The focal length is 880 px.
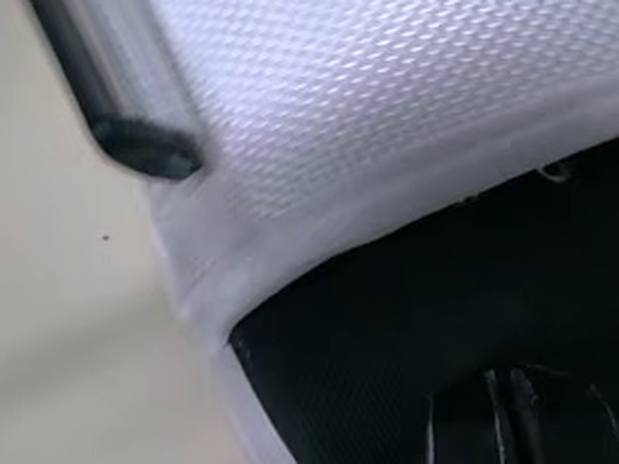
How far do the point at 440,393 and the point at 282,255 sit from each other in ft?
0.071

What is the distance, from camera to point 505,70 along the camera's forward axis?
8.9 centimetres

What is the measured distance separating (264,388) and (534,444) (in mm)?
37

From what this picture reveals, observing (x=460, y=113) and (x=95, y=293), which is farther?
(x=95, y=293)

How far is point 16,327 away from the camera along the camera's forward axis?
12.1 centimetres

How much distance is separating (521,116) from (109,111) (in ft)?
0.132

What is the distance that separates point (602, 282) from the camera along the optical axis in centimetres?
9.9

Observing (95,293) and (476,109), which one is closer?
(476,109)

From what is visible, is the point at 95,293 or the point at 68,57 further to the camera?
the point at 95,293

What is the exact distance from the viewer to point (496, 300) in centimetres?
9.8

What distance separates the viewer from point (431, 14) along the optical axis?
3.52 inches

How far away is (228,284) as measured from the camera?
97mm

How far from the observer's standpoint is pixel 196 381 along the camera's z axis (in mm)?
114

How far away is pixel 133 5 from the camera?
9.6 centimetres

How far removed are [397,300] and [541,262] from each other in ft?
0.057

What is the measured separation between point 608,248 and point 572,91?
2.1cm

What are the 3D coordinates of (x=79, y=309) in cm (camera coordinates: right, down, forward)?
(-3.0, 1.1, 12.1)

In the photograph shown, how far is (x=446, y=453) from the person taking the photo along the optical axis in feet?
0.246

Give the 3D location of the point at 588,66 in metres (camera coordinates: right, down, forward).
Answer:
(0.029, -0.017, 0.089)

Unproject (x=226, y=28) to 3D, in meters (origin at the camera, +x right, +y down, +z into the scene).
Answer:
(-0.008, -0.020, 0.094)
